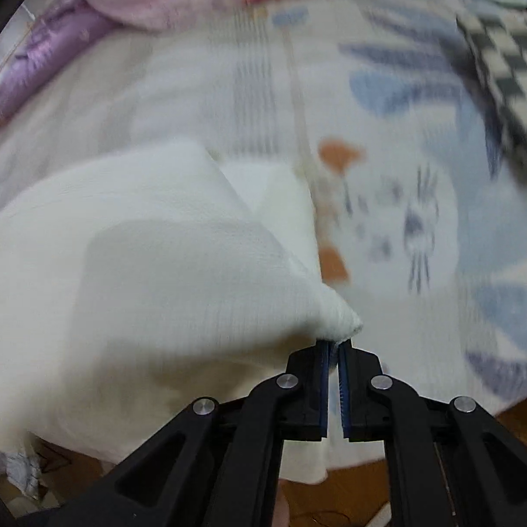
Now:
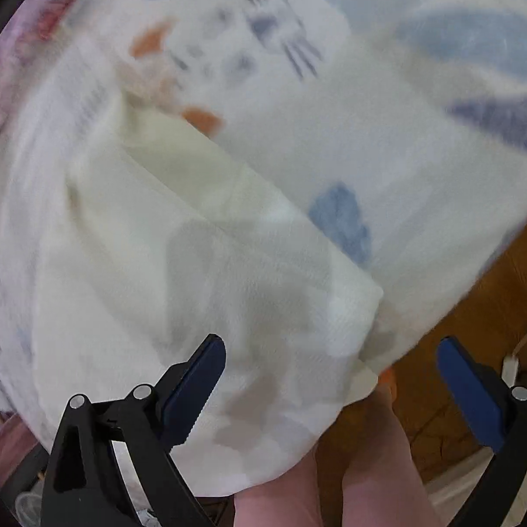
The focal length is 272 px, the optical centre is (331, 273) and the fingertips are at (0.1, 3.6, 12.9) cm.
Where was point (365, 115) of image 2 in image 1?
[423, 334]
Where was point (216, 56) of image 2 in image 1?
[374, 224]
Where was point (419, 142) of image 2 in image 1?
[436, 366]
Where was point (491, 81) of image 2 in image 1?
[501, 344]
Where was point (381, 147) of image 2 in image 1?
[415, 358]
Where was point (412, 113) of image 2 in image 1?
[448, 345]
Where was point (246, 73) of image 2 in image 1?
[382, 256]
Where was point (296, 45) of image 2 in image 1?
[421, 260]
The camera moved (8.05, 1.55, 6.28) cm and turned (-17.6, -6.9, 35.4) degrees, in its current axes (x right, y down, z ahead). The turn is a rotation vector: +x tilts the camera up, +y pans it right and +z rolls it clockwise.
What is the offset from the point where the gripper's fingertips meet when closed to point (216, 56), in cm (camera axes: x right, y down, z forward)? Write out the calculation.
Match in image 1: (374, 224)
Lens distortion: too large to triangulate
Depth ≈ 17.1 cm
Right of the camera ≈ -10.5 cm
Down from the camera ≈ -19.8 cm
From the fingertips = (right, down, depth) - fingertips = (-10.5, -19.8, 17.1) - (0.1, 3.6, 12.9) = (-10.6, -23.4, 4.2) cm
Would the fingertips close on that exact spot? no
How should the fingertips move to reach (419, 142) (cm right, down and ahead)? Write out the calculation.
Match in image 1: (436, 366)
Lens distortion: too large to triangulate
Depth ≈ 18.9 cm
Right of the camera ≈ 7.0 cm
Down from the camera ≈ -10.4 cm
From the fingertips = (right, down, depth) - fingertips = (7.0, -10.4, 18.9) - (0.1, 3.6, 12.9) = (6.9, -14.0, 6.0) cm
Would the fingertips close on that exact spot? no
